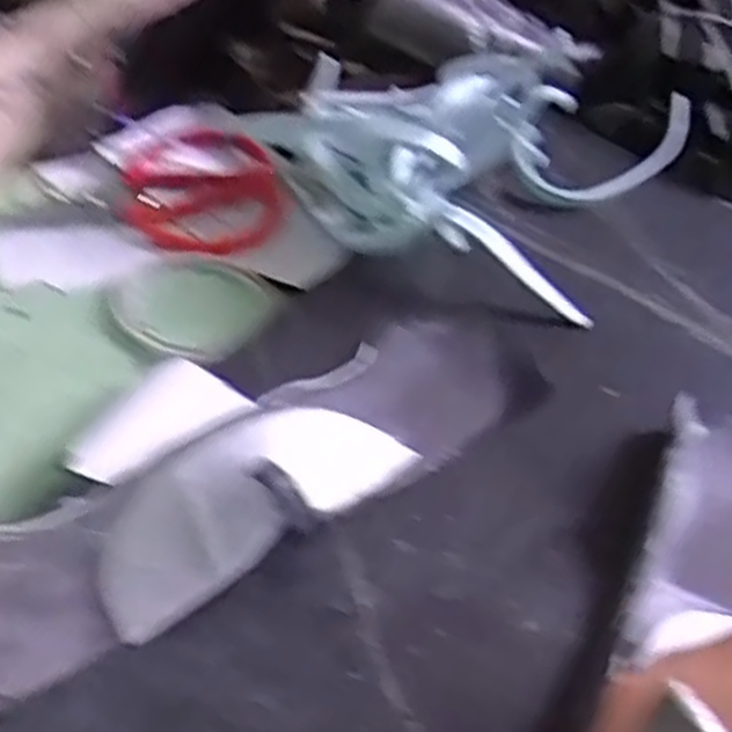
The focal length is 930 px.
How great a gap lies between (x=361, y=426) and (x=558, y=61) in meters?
0.369

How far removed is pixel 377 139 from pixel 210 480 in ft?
0.798

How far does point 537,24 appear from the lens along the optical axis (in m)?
0.660

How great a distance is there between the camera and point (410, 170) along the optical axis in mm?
544

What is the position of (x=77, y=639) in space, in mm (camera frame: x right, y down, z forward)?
(-115, 109, 363)

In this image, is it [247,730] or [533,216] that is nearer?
[247,730]

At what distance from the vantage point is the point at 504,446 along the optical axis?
17.91 inches

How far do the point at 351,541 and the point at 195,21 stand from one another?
379 mm

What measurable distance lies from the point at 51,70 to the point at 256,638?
382 millimetres

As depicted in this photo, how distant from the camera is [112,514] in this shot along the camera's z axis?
15.62 inches

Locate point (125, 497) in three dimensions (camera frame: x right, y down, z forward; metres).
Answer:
(-0.105, 0.058, 0.403)

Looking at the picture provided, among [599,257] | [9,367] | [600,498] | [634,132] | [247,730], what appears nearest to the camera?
[247,730]

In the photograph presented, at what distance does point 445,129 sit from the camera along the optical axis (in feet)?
1.861

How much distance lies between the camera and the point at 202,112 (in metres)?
0.622

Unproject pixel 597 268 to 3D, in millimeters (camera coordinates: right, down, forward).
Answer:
(138, -58, 555)

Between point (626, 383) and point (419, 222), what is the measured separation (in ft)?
0.466

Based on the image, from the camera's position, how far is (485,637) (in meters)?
0.392

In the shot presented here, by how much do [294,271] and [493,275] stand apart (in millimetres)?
119

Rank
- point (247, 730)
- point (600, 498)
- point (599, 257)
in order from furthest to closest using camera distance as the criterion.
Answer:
1. point (599, 257)
2. point (600, 498)
3. point (247, 730)

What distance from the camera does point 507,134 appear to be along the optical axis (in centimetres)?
58.5

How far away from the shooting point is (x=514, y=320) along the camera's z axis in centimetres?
52.0

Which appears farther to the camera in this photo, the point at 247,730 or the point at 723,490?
the point at 723,490
